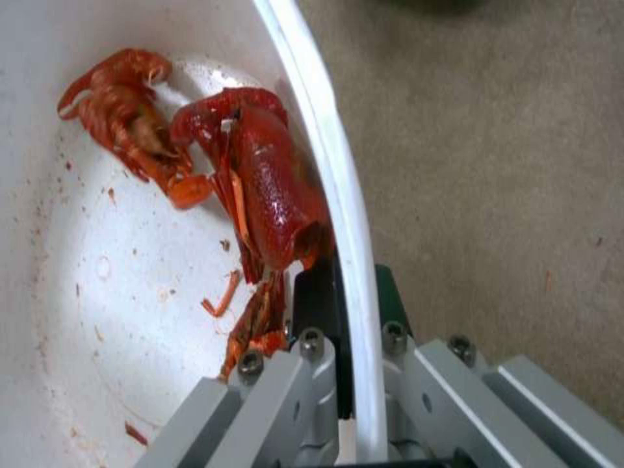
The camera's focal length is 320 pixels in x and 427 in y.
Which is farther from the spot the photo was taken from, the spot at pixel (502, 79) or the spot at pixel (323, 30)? Looks like the spot at pixel (323, 30).
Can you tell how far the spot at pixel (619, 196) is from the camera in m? It's 0.500 m away.
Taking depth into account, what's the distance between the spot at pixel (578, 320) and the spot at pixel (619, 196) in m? Just about 0.162 m.
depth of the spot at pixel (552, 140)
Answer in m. Looks like 0.529 m.
